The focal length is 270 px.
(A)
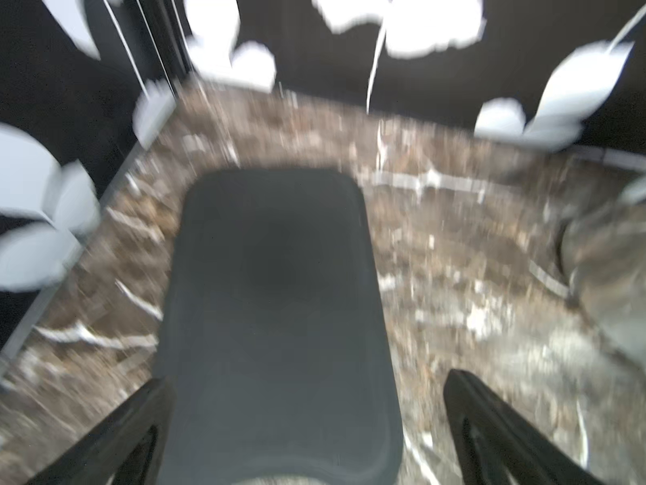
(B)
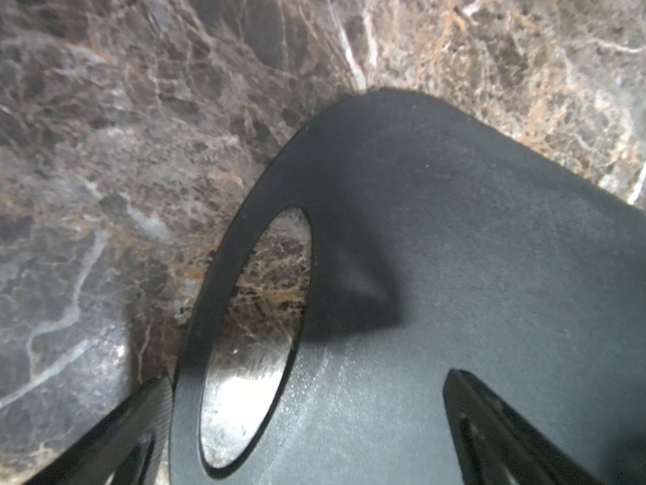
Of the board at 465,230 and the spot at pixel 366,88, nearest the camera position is the spot at pixel 366,88.
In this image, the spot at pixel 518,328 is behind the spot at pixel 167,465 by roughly 0.041 metres.
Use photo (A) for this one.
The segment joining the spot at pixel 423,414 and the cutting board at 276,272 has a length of 0.172 metres.
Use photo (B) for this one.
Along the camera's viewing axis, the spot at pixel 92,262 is 0.082 metres out.
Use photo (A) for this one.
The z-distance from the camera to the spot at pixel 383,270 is 0.286 metres.
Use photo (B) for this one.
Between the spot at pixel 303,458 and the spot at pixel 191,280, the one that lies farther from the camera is the spot at pixel 303,458.
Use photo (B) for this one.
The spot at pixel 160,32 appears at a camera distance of 0.079 metres.
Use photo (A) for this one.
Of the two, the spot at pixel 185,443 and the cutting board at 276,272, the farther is the cutting board at 276,272.
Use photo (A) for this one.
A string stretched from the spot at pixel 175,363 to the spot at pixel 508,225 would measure 0.374 metres.
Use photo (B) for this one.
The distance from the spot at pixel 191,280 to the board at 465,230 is 0.113 metres.
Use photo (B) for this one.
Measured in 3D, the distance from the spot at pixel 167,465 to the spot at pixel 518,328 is 0.160 metres.
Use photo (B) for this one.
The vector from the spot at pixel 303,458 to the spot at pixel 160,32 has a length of 0.156 metres.
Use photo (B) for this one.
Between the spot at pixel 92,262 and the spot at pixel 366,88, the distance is 0.109 metres.
